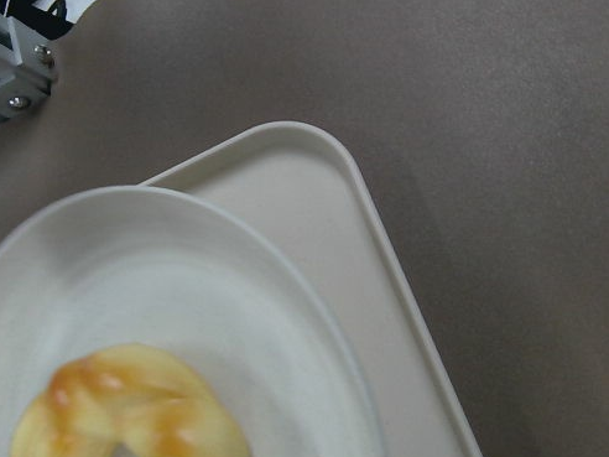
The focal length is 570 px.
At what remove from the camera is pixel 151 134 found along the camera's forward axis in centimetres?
25.5

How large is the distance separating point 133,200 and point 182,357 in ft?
0.197

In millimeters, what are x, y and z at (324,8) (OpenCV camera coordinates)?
(9, -94, 242)

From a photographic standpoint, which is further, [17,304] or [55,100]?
[55,100]

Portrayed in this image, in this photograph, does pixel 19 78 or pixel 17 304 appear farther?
pixel 19 78

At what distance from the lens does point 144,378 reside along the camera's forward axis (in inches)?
7.28

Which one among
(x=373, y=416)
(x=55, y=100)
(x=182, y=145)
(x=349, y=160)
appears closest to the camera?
(x=373, y=416)

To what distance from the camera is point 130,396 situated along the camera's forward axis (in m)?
0.182

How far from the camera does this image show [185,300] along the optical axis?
213mm

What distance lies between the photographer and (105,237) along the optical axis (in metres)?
0.214

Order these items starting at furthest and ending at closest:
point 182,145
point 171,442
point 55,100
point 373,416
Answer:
1. point 55,100
2. point 182,145
3. point 373,416
4. point 171,442

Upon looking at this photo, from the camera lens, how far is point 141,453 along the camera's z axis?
17.9 cm

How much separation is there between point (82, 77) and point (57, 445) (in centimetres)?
16.9

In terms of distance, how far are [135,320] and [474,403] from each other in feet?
0.412

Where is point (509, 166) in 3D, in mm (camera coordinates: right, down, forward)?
(74, -23, 210)

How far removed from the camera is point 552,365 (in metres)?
0.196

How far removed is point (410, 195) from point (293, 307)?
62 mm

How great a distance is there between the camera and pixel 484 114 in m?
0.216

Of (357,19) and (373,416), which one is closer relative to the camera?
(373,416)

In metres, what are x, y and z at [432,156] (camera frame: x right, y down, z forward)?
(0.049, -0.027, 0.218)

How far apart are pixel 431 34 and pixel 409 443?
154 millimetres

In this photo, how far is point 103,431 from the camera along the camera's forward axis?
18.3cm

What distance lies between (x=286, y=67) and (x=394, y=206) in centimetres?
7.6
